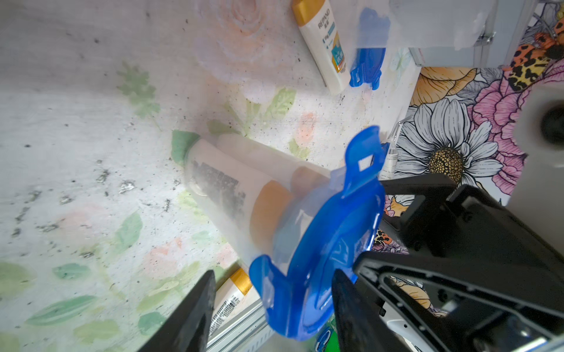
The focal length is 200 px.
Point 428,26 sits 18.5 cm from the camera.
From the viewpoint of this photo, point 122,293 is 17.9 cm away.
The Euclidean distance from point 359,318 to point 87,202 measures 18.1 cm.
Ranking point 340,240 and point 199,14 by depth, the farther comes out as point 199,14.
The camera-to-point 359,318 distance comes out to 6.7 cm.
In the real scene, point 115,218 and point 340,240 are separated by 17.0 cm, point to point.
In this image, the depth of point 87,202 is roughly 14.2 cm.
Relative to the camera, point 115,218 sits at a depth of 15.6 cm.
